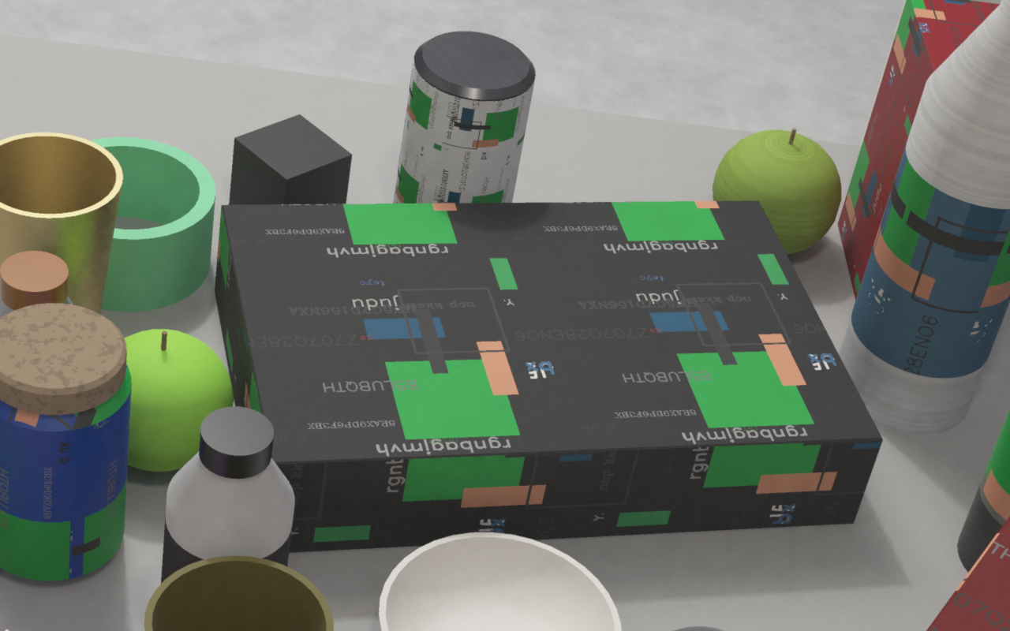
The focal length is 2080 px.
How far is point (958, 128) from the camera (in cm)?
100.8
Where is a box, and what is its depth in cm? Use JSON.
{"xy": [536, 371], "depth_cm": 101.7}
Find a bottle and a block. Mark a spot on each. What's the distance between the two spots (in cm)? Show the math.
Bottle: pixel (229, 495), depth ≈ 85.4 cm
Block: pixel (289, 166), depth ≈ 114.3 cm
Difference in the image plane ≈ 15.6 cm
Depth difference = 114.3 - 85.4 = 28.9 cm
Distance = √(difference in the image plane² + depth difference²) = √(15.6² + 28.9²) = 32.8 cm
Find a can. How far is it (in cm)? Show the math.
Position in the image: (464, 121)
Edges: (455, 202), (479, 32)
Size in pixels = √((479 - 455)² + (202 - 32)²) = 172 px
Real size ≈ 9.3 cm
Distance from the camera = focal length × real size / size in pixels = 2080 × 9.3 / 172 = 112.5 cm
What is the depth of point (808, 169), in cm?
118.5
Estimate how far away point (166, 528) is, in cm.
87.8
